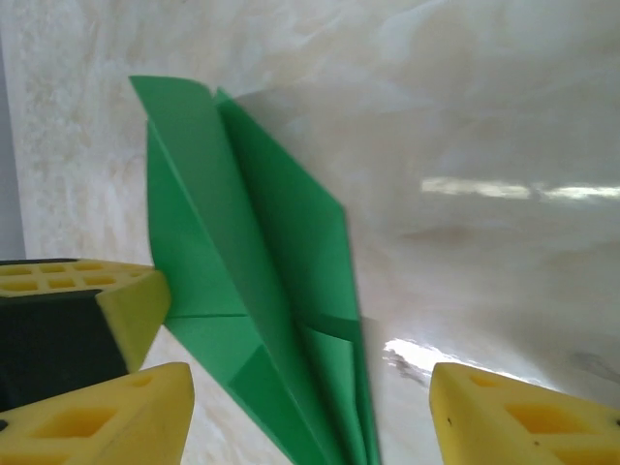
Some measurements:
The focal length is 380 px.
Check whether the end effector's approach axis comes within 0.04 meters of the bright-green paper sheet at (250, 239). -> yes
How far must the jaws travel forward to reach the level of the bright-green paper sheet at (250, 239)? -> 64 millimeters
